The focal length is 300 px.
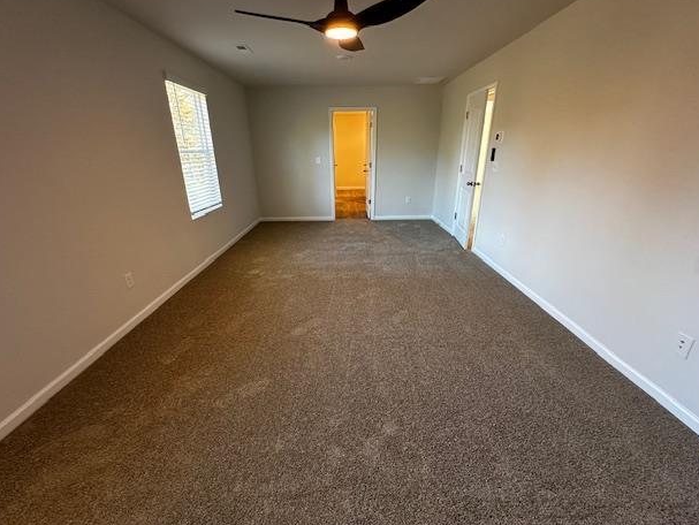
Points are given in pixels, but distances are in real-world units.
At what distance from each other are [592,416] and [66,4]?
3.98 meters

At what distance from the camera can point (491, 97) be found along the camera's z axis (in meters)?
3.71

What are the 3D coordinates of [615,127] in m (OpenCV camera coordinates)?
(1.74, -0.89, 2.00)

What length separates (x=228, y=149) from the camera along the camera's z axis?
14.7 feet

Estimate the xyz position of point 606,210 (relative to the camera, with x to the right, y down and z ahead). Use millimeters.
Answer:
(1766, -363, 2102)

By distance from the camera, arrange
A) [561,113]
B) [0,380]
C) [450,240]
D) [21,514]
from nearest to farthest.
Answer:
[21,514] → [0,380] → [561,113] → [450,240]

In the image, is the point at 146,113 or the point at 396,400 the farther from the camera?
the point at 146,113

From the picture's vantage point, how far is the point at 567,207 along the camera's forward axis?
2.46 metres

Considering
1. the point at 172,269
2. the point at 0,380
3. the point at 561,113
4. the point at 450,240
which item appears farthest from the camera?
the point at 450,240

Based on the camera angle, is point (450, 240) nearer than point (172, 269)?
No

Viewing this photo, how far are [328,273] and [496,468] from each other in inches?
97.3

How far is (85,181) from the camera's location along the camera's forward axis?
2035mm

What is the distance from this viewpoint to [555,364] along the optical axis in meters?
2.08

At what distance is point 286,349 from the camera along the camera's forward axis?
2225 mm

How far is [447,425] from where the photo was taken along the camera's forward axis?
1.62 metres

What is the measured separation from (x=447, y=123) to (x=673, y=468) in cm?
502

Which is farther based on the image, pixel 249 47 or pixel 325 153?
pixel 325 153

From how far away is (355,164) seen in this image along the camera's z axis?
29.8 feet

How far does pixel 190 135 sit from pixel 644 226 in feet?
13.6

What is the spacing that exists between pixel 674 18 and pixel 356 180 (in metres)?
7.89

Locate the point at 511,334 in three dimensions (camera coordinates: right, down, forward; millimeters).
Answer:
(1274, 563, 2399)

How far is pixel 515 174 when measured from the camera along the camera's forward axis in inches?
125

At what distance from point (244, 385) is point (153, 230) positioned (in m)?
1.77
